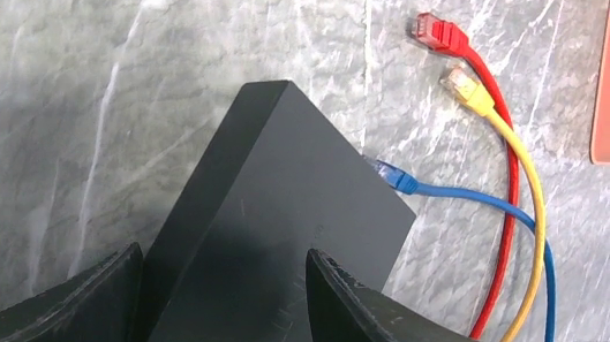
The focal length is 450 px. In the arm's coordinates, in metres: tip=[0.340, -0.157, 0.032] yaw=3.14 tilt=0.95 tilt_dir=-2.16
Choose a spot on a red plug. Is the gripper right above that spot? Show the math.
Red plug: pixel (442, 35)
Spot straight below the gripper: (221, 258)
Offset right in the image ~ 0.141 m
Offset up in the image ~ 0.093 m
Image right, in the arm's axes = (cos(yaw), sin(yaw)) = (cos(3.14), sin(3.14)) = (-1.000, 0.002)
Image up, in the arm's axes = (-sin(yaw), cos(yaw)) = (-0.002, -1.000)
Move = offset right * image right + offset up * image up = 0.141 * (-1.000, 0.002) + 0.093 * (-0.002, -1.000) = (-0.141, -0.093) m
Target = tip + move = (0.340, -0.157) + (-0.141, -0.093) = (0.199, -0.250) m
Length of the move = sqrt((-0.141)**2 + (-0.093)**2) = 0.169 m
Lined up (within 0.02 m)? 0.169 >= 0.02, so no
